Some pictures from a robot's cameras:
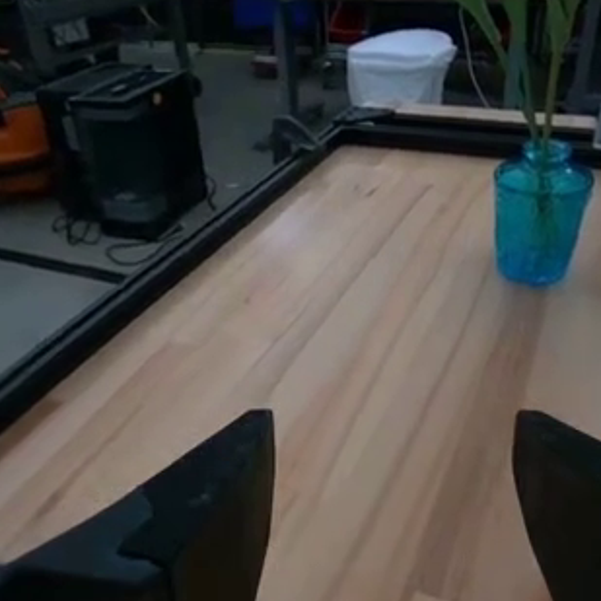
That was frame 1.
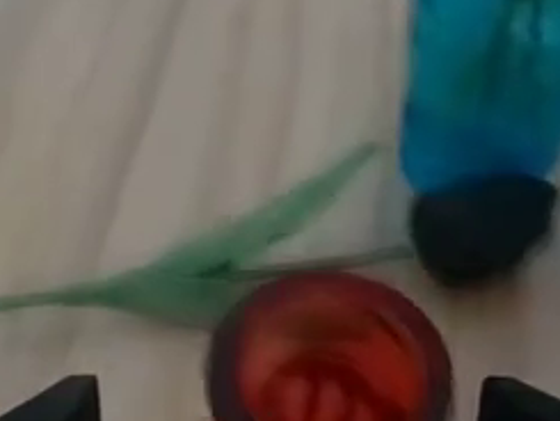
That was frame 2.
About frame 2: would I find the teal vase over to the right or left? right
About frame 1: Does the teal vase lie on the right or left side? right
